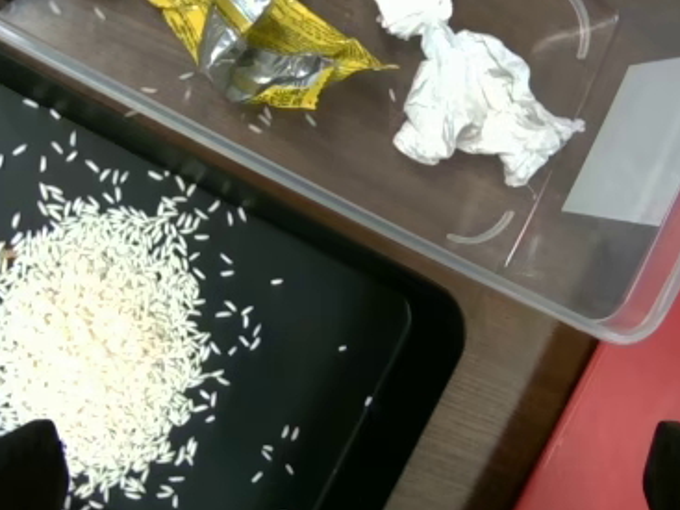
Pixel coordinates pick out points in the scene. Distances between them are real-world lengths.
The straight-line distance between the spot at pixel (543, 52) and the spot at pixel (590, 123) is 4.4 cm.
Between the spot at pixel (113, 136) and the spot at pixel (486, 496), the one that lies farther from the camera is the spot at pixel (486, 496).
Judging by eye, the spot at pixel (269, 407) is 28.5 cm from the camera.
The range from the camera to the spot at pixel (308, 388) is 28.9 cm.
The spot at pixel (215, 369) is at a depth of 27.6 cm.
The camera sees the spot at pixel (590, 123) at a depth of 30.5 cm.
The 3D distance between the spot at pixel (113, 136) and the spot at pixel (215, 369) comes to 11.1 cm.
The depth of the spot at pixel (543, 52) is 30.3 cm.
